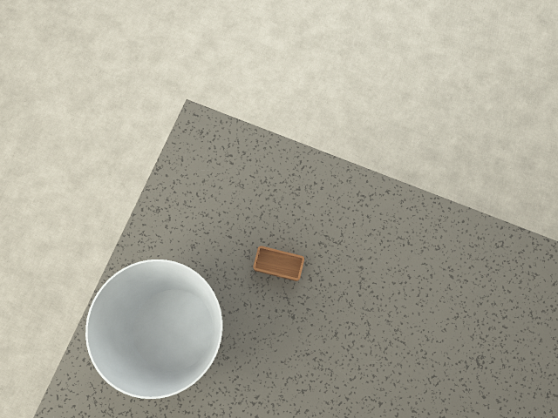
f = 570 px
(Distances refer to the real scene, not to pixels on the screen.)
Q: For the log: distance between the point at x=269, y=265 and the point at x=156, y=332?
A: 239 mm
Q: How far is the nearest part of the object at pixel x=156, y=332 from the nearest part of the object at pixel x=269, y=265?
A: 99 mm
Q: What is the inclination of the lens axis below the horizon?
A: 77°
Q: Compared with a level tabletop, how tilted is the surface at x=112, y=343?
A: 78°
